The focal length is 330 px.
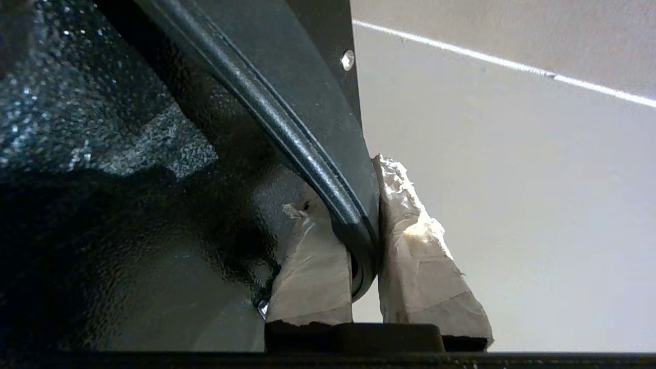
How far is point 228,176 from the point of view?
11.7 cm

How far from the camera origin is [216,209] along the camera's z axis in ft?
0.375

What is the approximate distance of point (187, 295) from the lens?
0.111 meters

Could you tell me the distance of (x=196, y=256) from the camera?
112 mm

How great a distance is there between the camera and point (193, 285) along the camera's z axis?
0.111 m
